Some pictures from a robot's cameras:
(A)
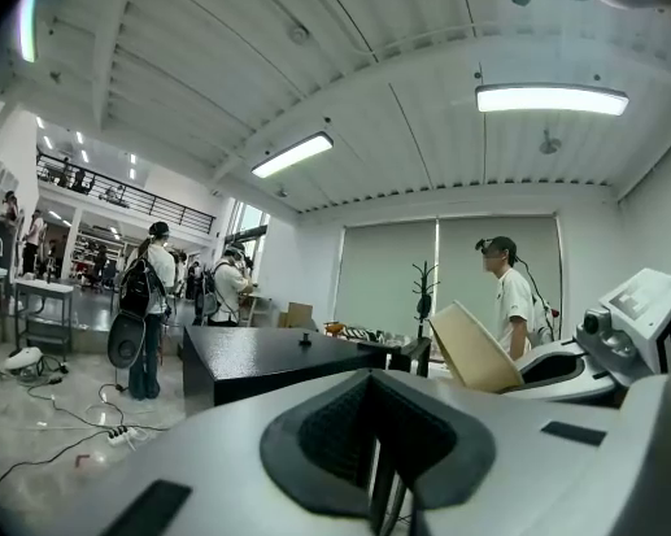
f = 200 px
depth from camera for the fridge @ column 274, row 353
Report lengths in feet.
approx. 1.0 ft
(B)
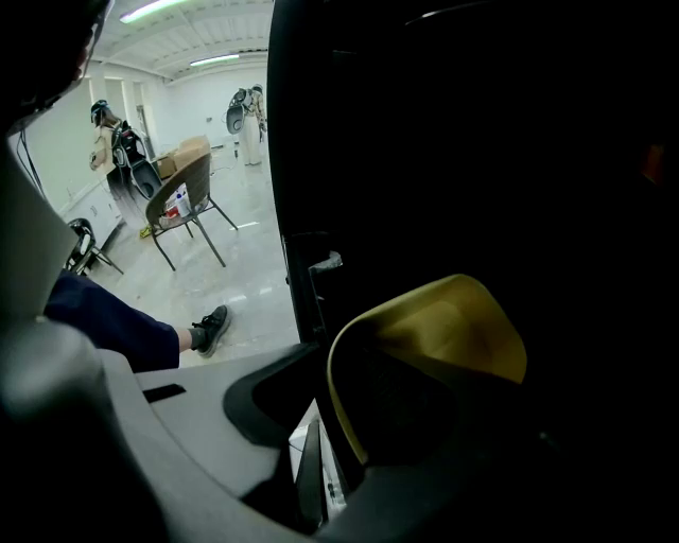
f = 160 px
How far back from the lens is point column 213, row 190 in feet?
approx. 5.5 ft
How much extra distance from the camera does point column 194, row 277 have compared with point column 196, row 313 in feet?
approx. 0.5 ft
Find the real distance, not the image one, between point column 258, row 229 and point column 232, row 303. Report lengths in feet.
approx. 2.2 ft
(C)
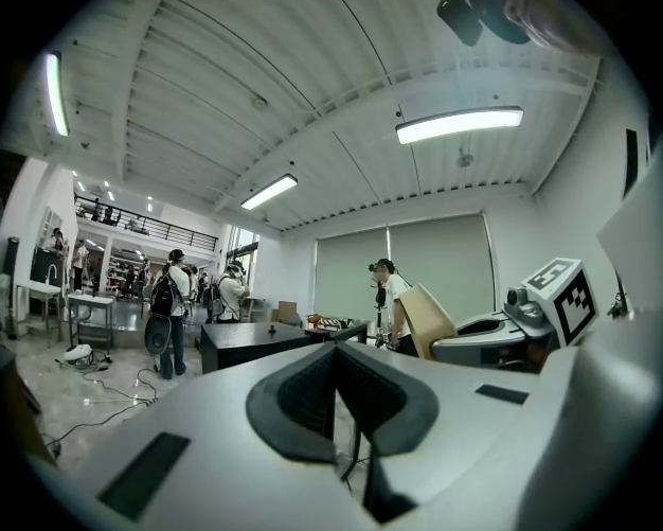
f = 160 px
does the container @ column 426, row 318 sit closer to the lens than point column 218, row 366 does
yes
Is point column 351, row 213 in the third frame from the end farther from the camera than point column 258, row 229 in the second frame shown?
yes
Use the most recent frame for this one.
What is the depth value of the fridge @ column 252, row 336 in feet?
approx. 1.5 ft
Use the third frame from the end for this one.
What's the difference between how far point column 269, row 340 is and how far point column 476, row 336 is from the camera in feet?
approx. 0.8 ft
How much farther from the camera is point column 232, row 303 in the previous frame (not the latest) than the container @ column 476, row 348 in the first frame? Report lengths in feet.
2.2 ft
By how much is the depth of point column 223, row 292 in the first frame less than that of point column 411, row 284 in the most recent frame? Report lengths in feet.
2.8 ft
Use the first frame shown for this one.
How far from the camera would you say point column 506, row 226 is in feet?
approx. 6.7 ft
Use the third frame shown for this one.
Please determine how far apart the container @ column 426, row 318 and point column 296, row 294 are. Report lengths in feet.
approx. 11.8 ft
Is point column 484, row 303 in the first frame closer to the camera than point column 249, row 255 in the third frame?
yes
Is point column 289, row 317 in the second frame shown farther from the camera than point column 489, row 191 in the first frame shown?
no
